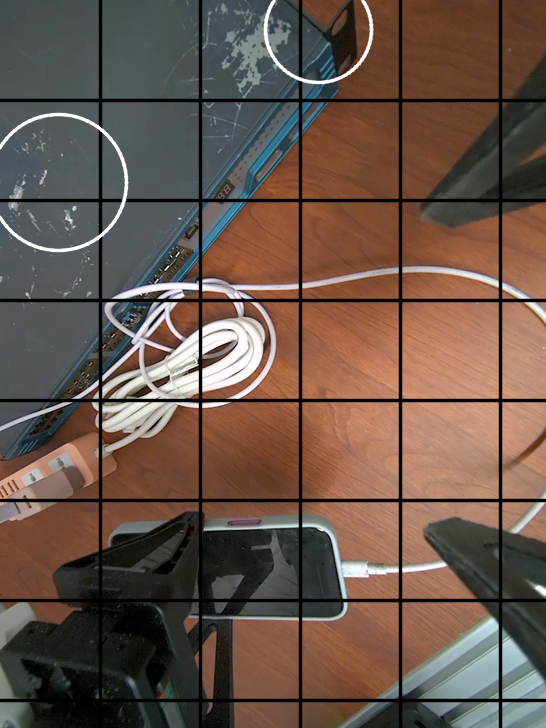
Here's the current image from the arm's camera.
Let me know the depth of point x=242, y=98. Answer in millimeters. Approx. 195 millimetres.
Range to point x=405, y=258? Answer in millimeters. Approx. 223 millimetres.
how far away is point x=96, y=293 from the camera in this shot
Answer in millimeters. Approx. 256 millimetres.
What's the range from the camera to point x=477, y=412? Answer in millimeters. Approx. 226 millimetres.
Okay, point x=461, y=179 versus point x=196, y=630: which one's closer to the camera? Point x=461, y=179.
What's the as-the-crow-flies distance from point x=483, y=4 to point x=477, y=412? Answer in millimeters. Approx. 258 millimetres.
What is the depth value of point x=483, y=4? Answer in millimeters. Approx. 188 millimetres.
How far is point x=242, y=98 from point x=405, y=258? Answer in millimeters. Approx. 145 millimetres.
